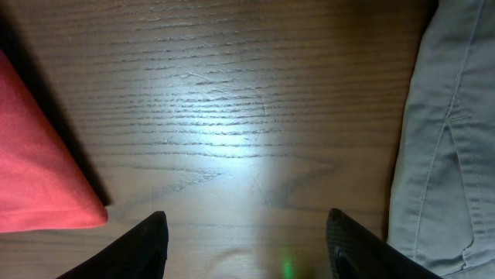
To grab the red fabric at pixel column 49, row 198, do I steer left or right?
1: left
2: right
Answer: 1
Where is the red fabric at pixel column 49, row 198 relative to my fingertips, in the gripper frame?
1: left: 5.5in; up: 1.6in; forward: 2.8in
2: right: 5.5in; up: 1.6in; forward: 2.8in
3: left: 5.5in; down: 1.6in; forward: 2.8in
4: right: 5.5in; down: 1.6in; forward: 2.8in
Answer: 3
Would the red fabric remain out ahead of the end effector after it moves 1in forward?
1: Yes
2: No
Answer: 1
